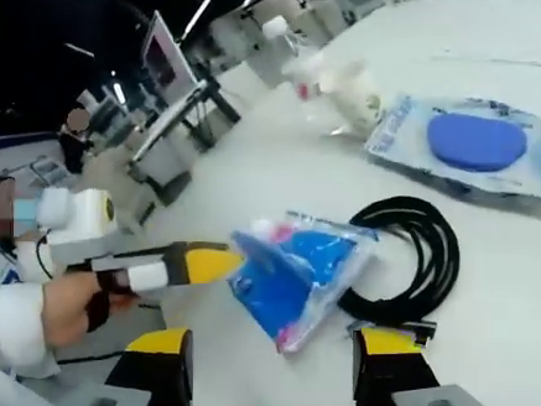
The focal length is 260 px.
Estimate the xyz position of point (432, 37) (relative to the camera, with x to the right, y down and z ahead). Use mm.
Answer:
(332, -344, 380)

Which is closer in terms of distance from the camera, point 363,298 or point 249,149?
point 363,298

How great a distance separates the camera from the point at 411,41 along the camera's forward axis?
16.51 inches

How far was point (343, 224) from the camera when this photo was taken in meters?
0.212

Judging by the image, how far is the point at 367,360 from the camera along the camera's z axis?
0.079m

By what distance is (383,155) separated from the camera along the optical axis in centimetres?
24.7

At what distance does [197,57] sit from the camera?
14.482ft

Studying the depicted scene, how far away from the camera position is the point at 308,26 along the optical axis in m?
3.592

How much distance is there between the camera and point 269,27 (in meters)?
0.265

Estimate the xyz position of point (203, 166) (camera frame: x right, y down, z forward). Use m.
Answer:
(-0.163, -0.090, 0.624)

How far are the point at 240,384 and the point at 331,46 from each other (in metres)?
0.883

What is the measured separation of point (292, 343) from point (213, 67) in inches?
212.23

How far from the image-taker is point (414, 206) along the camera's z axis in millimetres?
187

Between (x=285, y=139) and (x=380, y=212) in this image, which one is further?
(x=285, y=139)

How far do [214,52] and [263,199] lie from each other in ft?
16.987

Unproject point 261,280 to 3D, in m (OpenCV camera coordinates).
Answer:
(-0.008, 0.070, 0.230)

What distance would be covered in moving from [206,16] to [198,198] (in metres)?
5.150

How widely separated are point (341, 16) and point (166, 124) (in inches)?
138.33

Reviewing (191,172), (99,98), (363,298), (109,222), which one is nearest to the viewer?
(363,298)

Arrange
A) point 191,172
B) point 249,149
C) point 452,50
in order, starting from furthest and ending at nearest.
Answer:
point 191,172
point 249,149
point 452,50

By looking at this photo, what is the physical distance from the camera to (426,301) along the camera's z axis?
0.135 m

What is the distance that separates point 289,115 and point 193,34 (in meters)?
5.010

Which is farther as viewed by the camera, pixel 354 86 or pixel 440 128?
pixel 354 86
